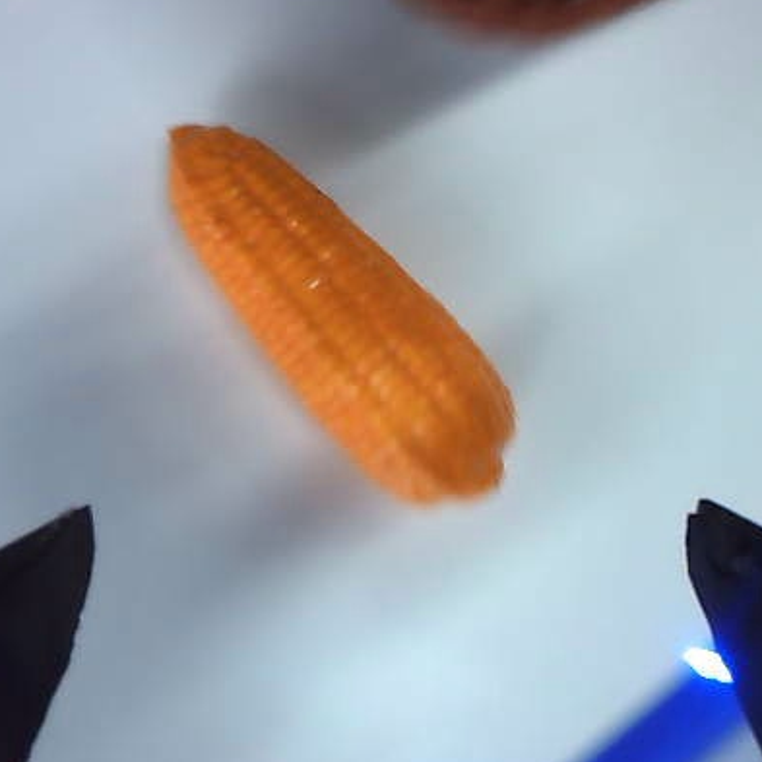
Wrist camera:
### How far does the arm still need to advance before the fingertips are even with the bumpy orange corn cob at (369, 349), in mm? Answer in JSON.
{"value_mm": 92}

